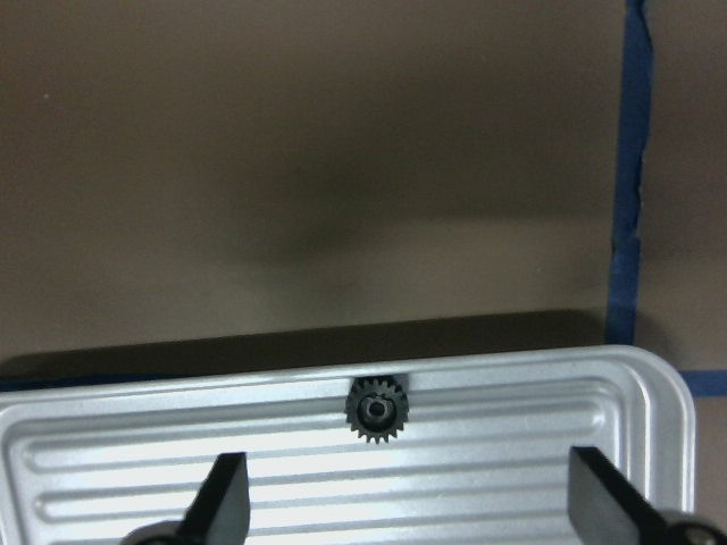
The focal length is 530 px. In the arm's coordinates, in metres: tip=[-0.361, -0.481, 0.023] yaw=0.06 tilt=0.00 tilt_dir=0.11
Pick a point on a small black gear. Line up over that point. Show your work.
Small black gear: at (377, 405)
Where the gripper would land: (401, 440)
Error right in the picture ≈ -0.007 m
Error up in the picture ≈ 0.010 m
Picture right, in the arm's axes = (cos(yaw), sin(yaw)) = (cos(0.06), sin(0.06)) = (0.998, 0.060)
Picture up, in the arm's axes = (-sin(yaw), cos(yaw)) = (-0.060, 0.998)
Move = error right × picture right + error up × picture up = -0.007 × (0.998, 0.060) + 0.010 × (-0.060, 0.998) = (-0.008, 0.010) m
Goal = tip + move = (-0.361, -0.481) + (-0.008, 0.010) = (-0.369, -0.471) m
Length of the move = √((-0.008)² + 0.010²) = 0.013 m
Already lined up (within 0.02 m)? 0.013 < 0.02, so yes
